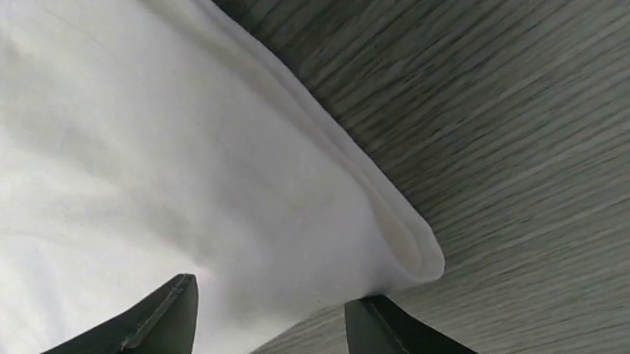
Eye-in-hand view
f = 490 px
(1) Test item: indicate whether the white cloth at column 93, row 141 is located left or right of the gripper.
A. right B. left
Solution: B
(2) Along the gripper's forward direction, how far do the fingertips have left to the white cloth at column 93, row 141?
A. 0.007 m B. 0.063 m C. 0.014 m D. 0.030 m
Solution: D
